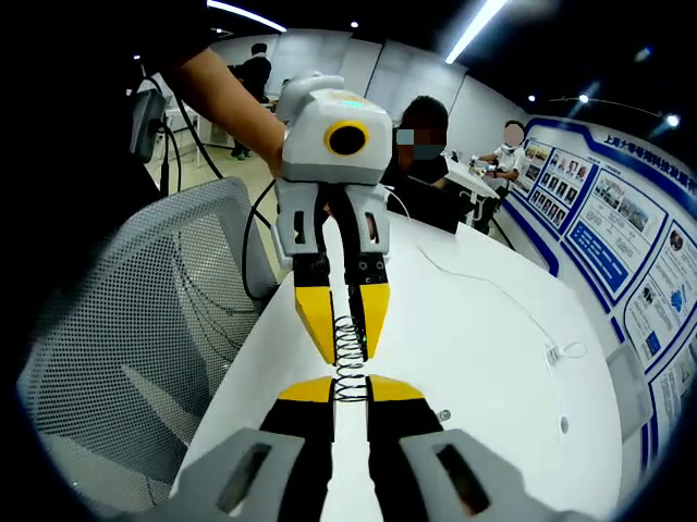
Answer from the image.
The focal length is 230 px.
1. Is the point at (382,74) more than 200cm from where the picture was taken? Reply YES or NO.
YES
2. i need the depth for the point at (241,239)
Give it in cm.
25.9cm
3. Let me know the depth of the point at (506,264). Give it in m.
0.624m
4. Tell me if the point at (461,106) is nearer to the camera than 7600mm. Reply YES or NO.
YES
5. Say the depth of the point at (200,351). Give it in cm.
22.3cm
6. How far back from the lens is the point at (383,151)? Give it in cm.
14.1cm
